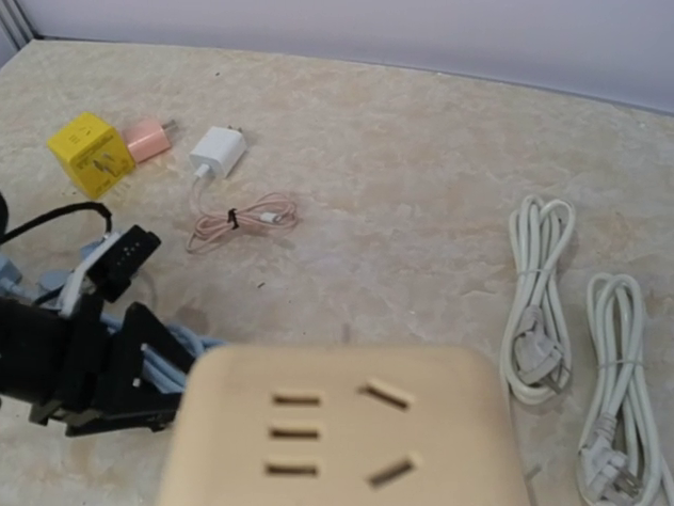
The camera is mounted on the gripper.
[request] Please give distance of the point at (148,67) from the socket block @ (349,436).
[reply] about 71.1 centimetres
[request] Which sits closer to the camera, the point at (240,435) or the point at (148,67), in this frame?
[reply] the point at (240,435)
[request] How far into the scene is the socket block @ (349,436), counting from the camera?
[reply] about 7.6 centimetres
[request] Of the point at (480,107) and the point at (306,56), is the latter farther from the camera? (Y/N)
[reply] Y
[request] how far away is the point at (175,154) from the camera in this shot
[reply] about 56.5 centimetres
